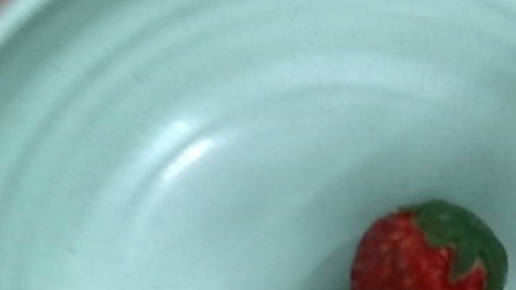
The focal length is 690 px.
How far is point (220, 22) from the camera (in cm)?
14.2
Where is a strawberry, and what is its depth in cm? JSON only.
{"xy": [428, 266], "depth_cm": 14.1}
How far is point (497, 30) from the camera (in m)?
0.146
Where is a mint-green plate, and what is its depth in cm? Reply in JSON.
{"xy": [133, 190], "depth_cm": 15.2}
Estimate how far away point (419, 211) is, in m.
0.149
